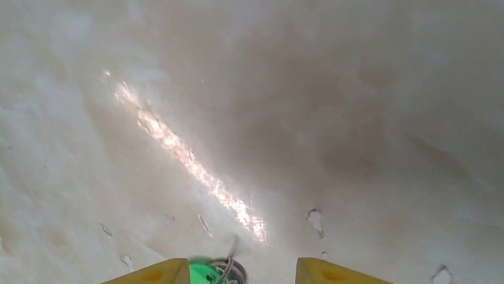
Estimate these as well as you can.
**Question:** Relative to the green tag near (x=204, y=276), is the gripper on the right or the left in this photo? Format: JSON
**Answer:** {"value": "right"}

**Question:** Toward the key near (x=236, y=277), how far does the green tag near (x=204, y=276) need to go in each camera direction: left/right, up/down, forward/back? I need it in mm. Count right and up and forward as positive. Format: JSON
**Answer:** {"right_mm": 13, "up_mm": 0, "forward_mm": 0}

